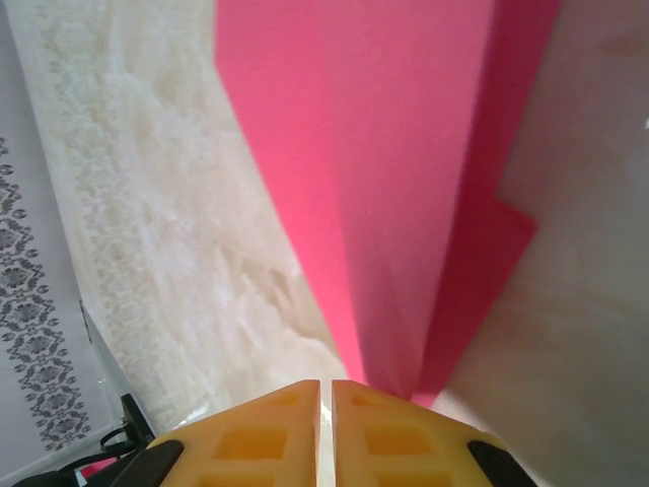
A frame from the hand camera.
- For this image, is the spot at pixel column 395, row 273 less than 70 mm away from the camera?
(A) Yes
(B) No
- B
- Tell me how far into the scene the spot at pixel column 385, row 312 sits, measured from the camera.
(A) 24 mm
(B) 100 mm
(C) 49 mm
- B
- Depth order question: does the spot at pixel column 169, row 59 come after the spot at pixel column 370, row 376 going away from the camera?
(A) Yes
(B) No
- A
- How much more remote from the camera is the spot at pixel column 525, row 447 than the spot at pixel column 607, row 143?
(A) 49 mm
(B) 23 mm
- B
